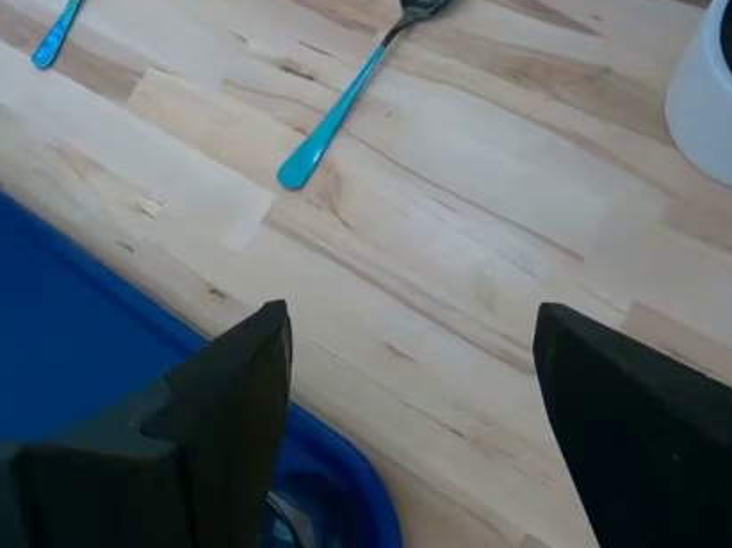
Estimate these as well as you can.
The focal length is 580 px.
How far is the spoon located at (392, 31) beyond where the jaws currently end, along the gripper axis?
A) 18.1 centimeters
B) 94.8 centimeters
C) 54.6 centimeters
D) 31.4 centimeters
D)

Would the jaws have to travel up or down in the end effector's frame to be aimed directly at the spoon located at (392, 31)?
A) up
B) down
A)

